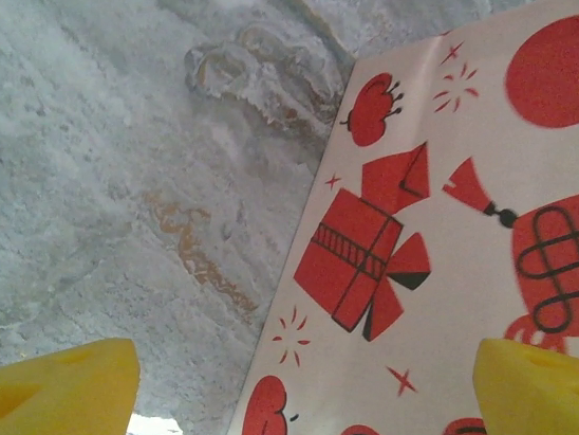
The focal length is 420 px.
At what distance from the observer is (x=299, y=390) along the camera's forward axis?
0.544 feet

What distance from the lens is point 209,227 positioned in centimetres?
17.6

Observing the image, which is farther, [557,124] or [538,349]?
[557,124]

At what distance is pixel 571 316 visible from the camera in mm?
100

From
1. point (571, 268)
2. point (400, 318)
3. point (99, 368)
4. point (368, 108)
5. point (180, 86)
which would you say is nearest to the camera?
point (99, 368)

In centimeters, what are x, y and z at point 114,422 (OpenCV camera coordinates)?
(-3.6, 4.2, 8.6)

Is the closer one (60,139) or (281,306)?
(60,139)

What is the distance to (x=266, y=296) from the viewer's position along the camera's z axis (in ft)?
0.641

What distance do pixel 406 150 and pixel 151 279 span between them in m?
0.112

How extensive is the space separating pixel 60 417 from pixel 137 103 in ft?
0.381

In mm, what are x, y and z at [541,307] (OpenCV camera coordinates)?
(65, 23, 106)

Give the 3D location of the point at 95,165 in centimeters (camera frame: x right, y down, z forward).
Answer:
(-6.9, -1.9, 14.9)

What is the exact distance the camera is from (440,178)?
143 mm

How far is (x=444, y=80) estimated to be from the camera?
156 mm

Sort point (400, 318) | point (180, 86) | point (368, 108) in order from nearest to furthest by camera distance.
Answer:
point (400, 318) < point (180, 86) < point (368, 108)

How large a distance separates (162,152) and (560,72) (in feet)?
0.454

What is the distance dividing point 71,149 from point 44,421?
0.341ft

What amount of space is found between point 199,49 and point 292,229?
8.9cm

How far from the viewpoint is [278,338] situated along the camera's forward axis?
0.186 meters

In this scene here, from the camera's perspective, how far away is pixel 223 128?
175 millimetres

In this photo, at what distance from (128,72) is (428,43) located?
4.78 inches

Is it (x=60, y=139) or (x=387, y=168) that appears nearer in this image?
(x=60, y=139)

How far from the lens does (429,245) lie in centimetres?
13.8
